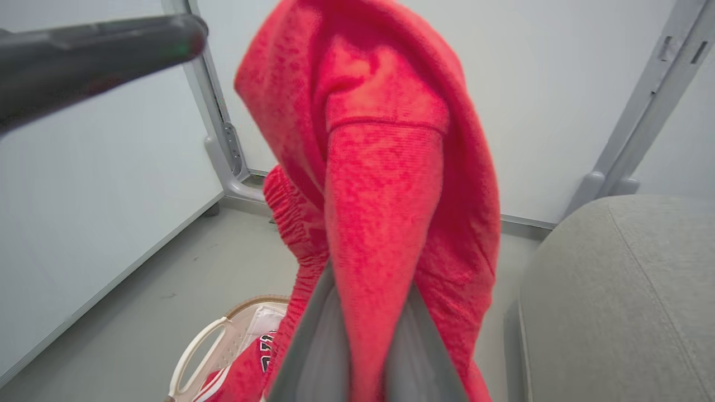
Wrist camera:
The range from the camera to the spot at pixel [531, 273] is forty-five centimetres.
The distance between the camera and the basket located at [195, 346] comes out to thirty-seven centimetres.
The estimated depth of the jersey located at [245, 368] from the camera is thirty-eight centimetres.
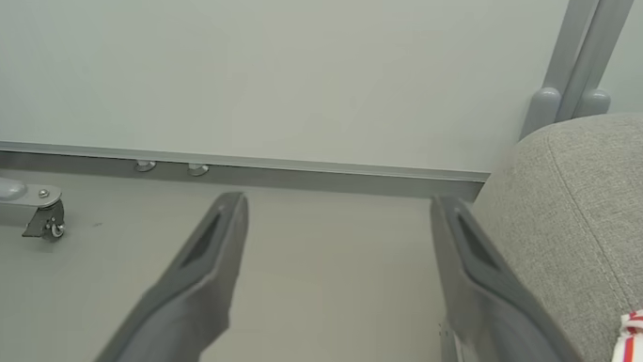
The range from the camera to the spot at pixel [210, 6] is sixty-two centimetres.
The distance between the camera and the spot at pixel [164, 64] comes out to sixty-eight centimetres.
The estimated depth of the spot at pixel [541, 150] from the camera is thirty-nine centimetres.
